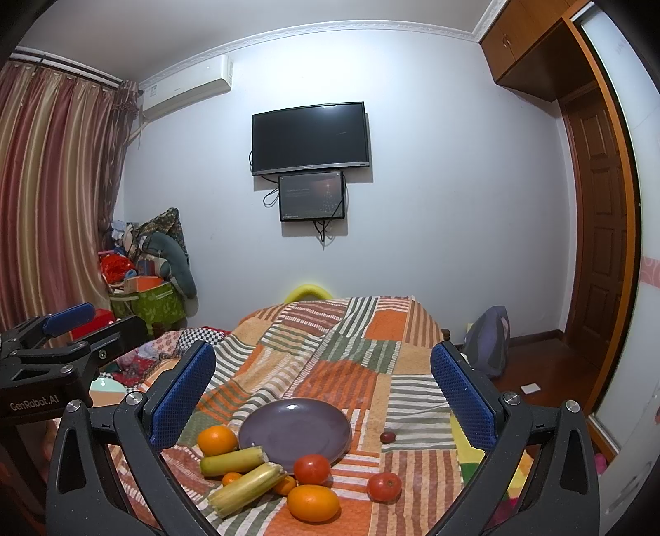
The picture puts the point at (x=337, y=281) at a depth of 1.64 metres.
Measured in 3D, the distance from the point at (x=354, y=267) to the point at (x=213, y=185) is 1.14 metres.
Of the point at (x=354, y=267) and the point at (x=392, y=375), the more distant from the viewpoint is the point at (x=354, y=267).
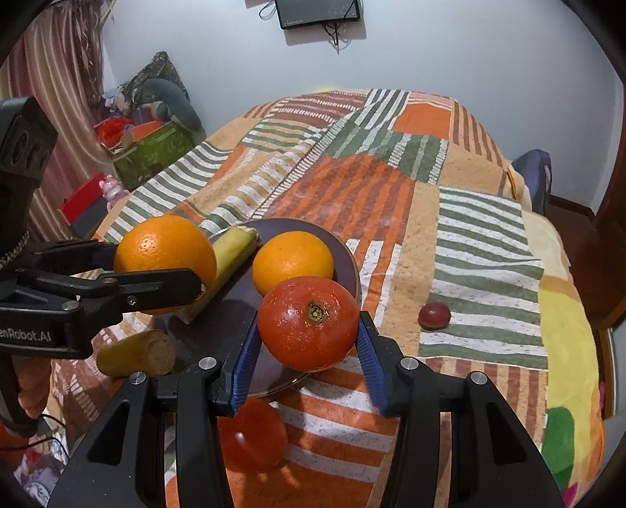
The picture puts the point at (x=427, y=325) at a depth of 0.17 metres.
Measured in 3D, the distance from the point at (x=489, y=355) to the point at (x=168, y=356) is 0.24 metres.
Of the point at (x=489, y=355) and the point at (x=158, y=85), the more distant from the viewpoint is the point at (x=158, y=85).
